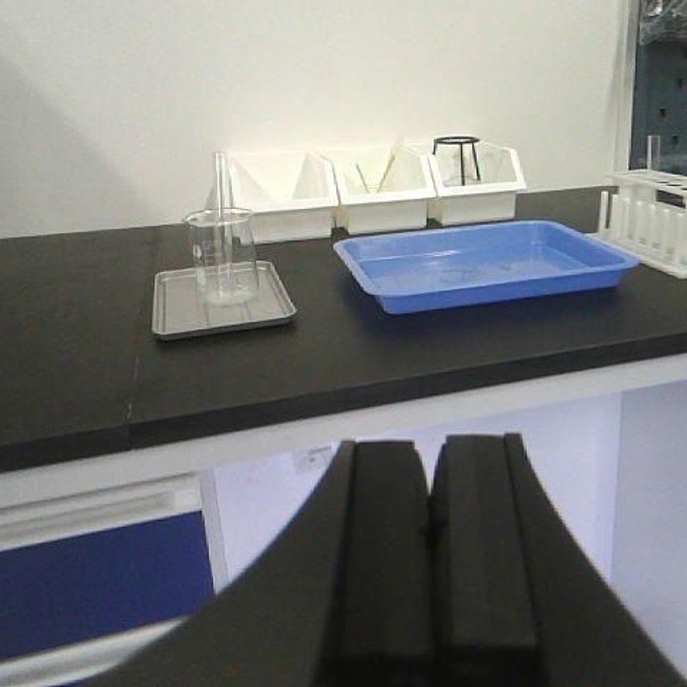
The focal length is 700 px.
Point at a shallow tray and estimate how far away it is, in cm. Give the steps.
Pixel: (504, 261)
Edges: (356, 278), (612, 247)
Apparent size = sqrt((612 - 356)^2 + (278 - 247)^2) = 258 px
Actual size ≈ 32.6 cm
Depth = focal length * actual size / apparent size = 700 * 32.6 / 258 = 88.4 cm
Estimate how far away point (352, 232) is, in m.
1.128
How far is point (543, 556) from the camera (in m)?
0.088
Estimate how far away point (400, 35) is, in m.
1.261
